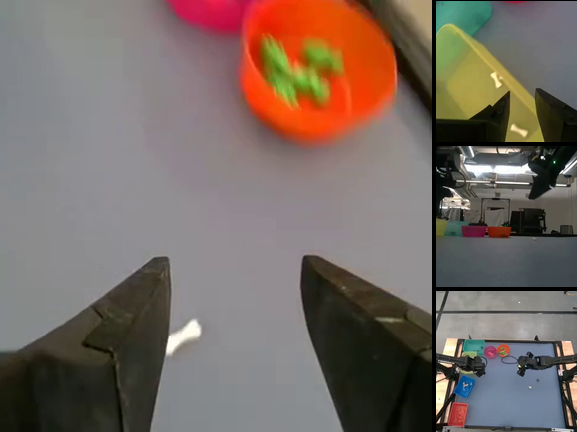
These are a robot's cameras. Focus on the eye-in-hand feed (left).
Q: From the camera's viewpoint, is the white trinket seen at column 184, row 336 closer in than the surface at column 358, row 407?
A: No
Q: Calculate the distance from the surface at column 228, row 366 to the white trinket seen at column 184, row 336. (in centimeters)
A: Best guess: 3.3cm.
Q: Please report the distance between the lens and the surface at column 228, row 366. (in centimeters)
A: Depth: 24.0cm.
